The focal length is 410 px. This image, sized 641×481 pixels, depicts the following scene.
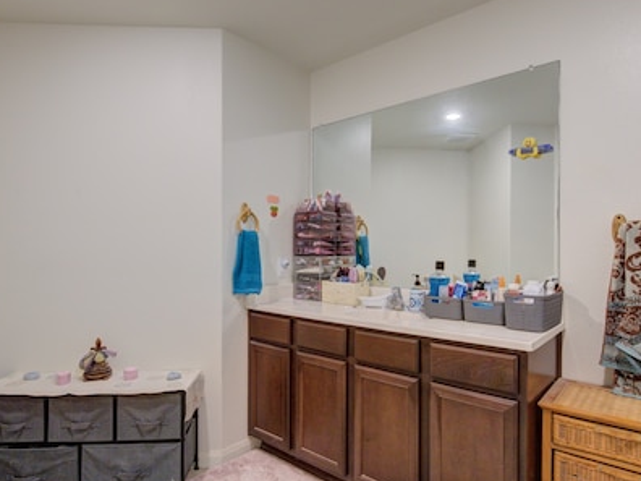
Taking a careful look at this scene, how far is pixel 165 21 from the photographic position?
2424mm

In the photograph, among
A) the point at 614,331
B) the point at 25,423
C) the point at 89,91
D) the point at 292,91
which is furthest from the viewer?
the point at 292,91

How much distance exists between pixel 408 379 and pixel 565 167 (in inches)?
49.9

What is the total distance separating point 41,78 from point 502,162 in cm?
269

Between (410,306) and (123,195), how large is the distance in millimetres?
1823

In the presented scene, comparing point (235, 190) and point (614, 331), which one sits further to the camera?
point (235, 190)

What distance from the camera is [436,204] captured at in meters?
2.51

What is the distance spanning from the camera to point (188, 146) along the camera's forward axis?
2470mm

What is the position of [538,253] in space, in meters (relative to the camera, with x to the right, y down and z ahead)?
(1.10, 0.07, 2.06)

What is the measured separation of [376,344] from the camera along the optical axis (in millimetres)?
1994

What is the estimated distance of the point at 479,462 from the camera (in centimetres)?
165

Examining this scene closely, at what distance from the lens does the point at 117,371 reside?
2.35m

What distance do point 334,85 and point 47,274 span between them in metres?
2.24

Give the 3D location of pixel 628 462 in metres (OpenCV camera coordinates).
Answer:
(1.12, 0.81, 1.46)

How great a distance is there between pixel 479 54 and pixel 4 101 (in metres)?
2.72

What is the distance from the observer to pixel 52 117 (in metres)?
2.40

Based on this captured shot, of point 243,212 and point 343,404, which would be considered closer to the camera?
point 343,404

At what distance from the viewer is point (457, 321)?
2.02 metres

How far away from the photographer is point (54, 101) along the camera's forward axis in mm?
2406

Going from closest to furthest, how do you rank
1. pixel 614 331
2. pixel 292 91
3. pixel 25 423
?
pixel 614 331 → pixel 25 423 → pixel 292 91

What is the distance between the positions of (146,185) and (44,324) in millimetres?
1015

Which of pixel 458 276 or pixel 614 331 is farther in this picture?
pixel 458 276

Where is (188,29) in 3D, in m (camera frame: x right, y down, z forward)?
(-0.80, -1.27, 2.49)
